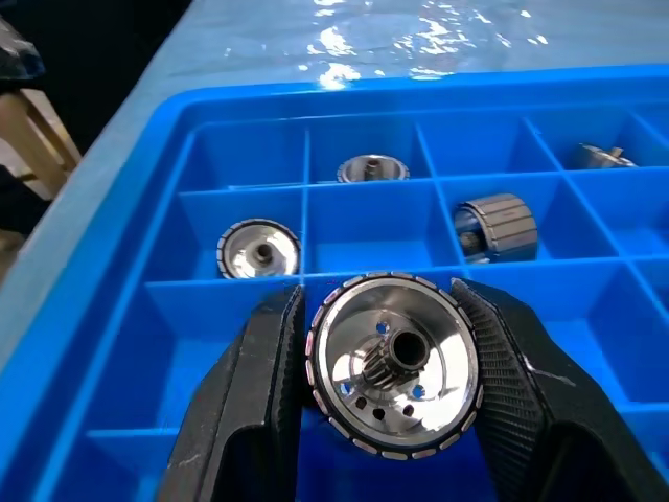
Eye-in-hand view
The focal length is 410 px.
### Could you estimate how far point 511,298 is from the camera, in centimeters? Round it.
Roughly 9 cm.

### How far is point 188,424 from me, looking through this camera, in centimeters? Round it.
Around 6 cm.

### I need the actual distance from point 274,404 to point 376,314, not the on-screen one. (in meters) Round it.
About 0.03 m.

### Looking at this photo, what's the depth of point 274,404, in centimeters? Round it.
That's 6 cm.

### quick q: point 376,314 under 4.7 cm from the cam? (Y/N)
N

